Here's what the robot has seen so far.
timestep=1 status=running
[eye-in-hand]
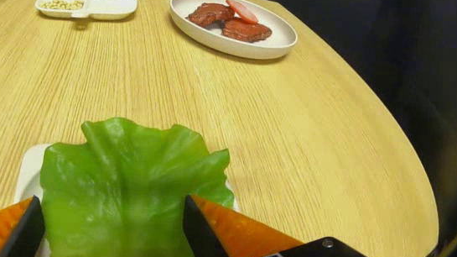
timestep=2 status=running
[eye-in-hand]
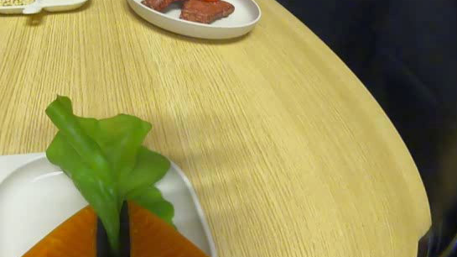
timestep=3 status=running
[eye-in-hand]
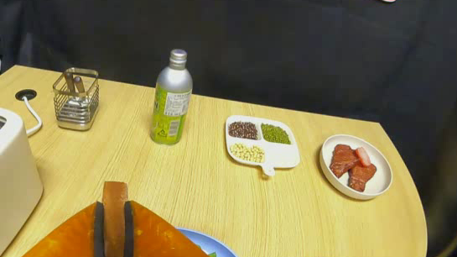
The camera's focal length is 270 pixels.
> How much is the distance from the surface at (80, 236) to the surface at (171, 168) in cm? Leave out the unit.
37.1
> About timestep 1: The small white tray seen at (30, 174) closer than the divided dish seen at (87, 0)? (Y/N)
Y
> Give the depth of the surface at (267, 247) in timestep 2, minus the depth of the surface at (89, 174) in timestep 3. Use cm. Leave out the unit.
-21.9
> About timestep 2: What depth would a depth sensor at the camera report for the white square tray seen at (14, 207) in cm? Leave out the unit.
12.7
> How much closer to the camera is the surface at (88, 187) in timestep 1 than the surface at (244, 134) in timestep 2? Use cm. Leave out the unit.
10.7
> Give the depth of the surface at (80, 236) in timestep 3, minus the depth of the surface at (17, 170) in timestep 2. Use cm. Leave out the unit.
-4.0
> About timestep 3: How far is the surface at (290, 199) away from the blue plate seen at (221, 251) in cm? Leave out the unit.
19.8
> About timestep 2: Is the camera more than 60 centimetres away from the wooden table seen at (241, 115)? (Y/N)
N
